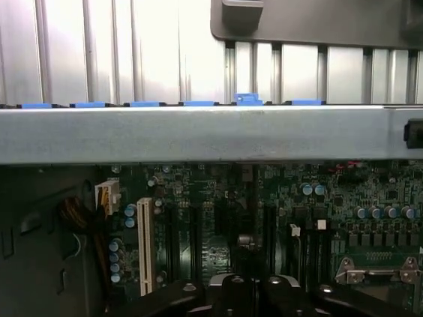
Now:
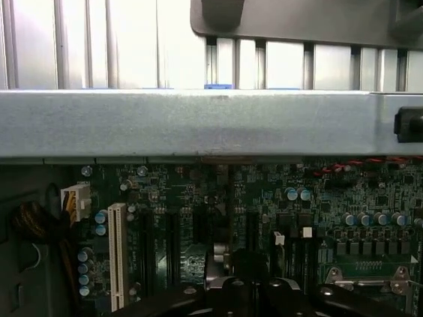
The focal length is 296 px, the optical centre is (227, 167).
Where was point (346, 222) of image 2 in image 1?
[357, 215]
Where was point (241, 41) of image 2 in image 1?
[258, 44]
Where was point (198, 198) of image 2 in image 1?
[219, 193]
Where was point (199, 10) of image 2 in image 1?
[219, 17]
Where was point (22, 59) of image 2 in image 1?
[54, 65]
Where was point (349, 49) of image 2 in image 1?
[361, 50]
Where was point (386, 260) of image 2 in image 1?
[396, 251]
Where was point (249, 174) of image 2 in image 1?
[266, 171]
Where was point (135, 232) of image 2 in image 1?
[161, 225]
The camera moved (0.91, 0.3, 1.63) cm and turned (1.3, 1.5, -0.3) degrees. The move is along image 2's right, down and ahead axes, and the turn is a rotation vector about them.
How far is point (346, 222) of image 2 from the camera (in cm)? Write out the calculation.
Same point in image 1: (357, 215)
Lens distortion: small
With the camera's turn undone = (357, 215) rotated by (-1.3, -1.5, 0.3) degrees = (348, 222)
Shift in x = 348 - 346 = 2 px, too small to triangulate
Depth by eye: about 22.8 cm
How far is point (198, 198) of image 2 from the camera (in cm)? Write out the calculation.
Same point in image 1: (219, 193)
Lens distortion: small
With the camera's turn undone = (219, 193) rotated by (-1.3, -1.5, 0.3) degrees = (211, 200)
Shift in x = 211 - 198 = 13 px
Pixels from centre = 211 - 227 = -16 px
Depth = (focal length * move right - pixels from centre * move ahead) / shift = (296 * 0.91 - (-16) * 1.63) / 13 = (269.36 - (-26.08)) / 13 = 295.44 / 13 = 22.7 cm
